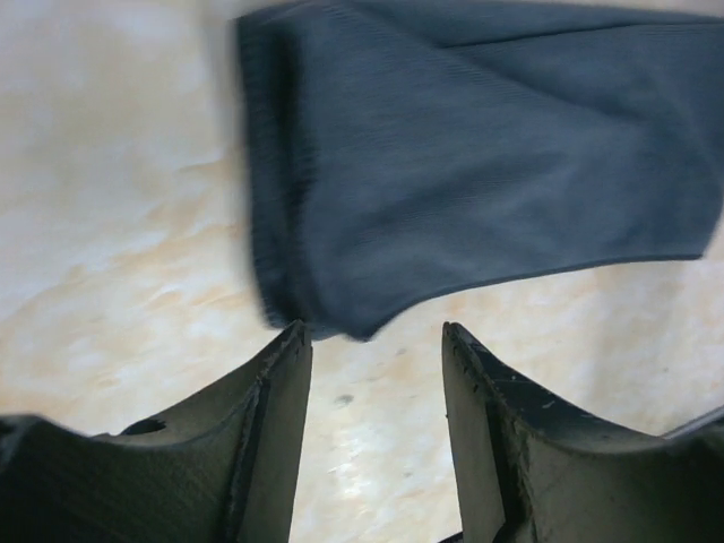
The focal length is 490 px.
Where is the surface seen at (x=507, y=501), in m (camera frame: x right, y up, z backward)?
(0.023, -0.037, -0.077)

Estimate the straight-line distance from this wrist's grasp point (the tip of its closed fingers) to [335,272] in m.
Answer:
0.096

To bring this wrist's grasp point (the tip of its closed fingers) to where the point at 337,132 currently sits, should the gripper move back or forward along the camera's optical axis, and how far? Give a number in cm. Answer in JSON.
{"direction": "forward", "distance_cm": 6.8}

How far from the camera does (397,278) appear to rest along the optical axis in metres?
0.259

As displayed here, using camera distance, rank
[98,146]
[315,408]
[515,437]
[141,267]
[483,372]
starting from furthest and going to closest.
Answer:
[315,408]
[141,267]
[98,146]
[483,372]
[515,437]

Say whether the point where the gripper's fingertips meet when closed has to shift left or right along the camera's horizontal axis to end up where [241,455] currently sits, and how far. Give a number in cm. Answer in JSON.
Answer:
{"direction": "left", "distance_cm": 2.2}

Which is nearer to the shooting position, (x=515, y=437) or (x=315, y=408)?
(x=515, y=437)

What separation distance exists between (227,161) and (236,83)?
0.031m

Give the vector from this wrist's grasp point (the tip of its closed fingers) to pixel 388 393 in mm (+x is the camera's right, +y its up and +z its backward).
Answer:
(12, -53, -142)

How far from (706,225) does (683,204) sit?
34 millimetres

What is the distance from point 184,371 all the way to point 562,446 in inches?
8.07

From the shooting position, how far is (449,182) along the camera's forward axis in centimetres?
24.9

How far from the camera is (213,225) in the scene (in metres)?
0.210

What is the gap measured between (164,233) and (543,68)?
0.657ft

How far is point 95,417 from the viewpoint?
0.222m

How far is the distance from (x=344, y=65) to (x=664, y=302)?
0.319 m

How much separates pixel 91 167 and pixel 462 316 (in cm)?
20.4

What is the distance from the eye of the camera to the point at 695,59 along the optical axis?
29.1cm

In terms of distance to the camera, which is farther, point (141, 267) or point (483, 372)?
point (141, 267)

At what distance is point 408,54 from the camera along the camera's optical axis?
216 millimetres

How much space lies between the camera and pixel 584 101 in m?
0.266

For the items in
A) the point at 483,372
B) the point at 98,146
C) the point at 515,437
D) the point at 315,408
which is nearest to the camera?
the point at 515,437

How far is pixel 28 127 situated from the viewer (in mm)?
172

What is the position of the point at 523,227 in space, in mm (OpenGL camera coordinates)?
(94, 25, -281)

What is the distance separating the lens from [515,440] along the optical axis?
73 mm

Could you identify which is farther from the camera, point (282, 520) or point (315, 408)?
point (315, 408)

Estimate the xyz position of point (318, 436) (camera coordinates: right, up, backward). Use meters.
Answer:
(-0.025, -0.094, -0.281)
